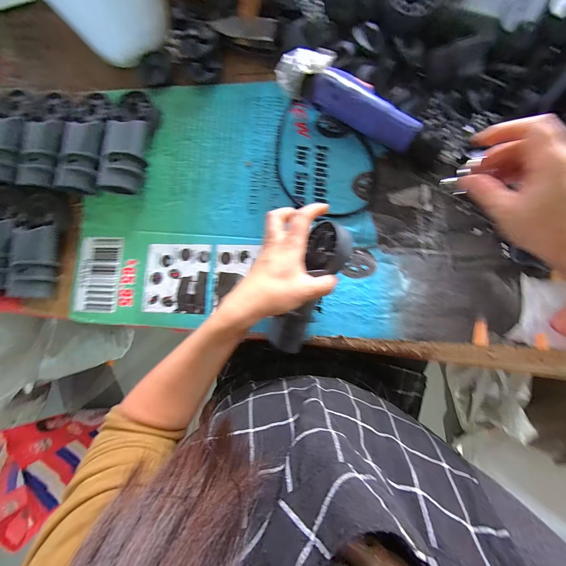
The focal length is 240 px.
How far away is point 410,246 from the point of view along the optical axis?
1.124 ft

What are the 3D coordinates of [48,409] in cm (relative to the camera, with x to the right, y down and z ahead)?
(-108.5, 58.6, 112.9)

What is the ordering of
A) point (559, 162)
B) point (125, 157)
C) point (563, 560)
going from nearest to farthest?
point (563, 560) → point (559, 162) → point (125, 157)

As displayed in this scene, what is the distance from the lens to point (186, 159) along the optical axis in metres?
0.388

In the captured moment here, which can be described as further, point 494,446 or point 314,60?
point 494,446

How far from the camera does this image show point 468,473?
19.8cm

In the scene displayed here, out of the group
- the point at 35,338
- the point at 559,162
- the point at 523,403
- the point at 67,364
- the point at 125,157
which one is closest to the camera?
the point at 559,162

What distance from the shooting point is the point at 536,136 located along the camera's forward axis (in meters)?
0.196

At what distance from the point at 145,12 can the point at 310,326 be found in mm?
553

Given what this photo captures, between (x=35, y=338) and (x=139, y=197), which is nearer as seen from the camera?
(x=139, y=197)

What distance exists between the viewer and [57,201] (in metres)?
0.387

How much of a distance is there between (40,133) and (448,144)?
23.94 inches

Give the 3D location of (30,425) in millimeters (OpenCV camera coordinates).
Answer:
(-886, 502, 856)

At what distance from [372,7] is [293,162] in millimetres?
225

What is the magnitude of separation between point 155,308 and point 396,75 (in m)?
0.485

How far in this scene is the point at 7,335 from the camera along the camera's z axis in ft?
2.237

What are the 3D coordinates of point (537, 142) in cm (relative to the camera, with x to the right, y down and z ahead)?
(20.4, -11.3, 19.5)

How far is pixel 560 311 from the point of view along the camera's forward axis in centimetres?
30.9

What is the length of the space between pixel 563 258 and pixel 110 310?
52.7 cm

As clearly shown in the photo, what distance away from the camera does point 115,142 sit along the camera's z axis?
362mm

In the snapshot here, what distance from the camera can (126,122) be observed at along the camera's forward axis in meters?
0.372

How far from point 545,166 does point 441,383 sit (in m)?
1.073

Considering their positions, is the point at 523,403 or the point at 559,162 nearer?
the point at 559,162
